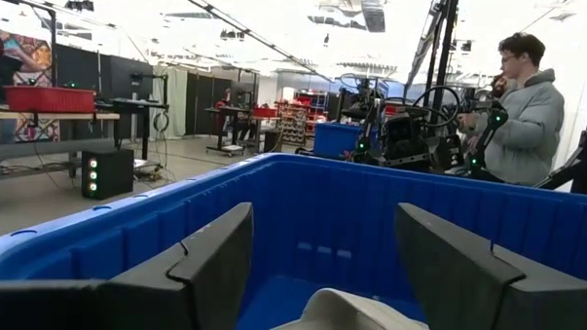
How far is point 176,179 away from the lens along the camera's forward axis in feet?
13.381

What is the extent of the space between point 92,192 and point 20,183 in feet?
2.952

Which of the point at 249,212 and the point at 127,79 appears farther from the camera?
the point at 127,79

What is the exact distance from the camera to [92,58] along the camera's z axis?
3.733 metres

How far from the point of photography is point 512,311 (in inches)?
2.19

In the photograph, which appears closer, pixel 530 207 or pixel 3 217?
pixel 530 207

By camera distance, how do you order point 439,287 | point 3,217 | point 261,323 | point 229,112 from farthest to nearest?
point 229,112, point 3,217, point 261,323, point 439,287

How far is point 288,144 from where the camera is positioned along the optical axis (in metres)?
5.954

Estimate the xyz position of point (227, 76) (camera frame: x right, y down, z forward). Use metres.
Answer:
(-1.298, -1.738, 6.221)

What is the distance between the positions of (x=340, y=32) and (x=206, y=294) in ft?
19.898

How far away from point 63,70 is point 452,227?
459.1 centimetres

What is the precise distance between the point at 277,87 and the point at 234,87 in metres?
0.845

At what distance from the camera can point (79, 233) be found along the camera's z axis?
168 mm

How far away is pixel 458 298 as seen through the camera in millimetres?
71

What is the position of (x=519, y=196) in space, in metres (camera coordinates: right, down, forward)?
(0.315, 0.043, 0.428)

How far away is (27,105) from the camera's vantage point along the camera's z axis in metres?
2.754

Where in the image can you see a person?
(524, 114)

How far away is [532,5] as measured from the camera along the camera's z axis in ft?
14.048
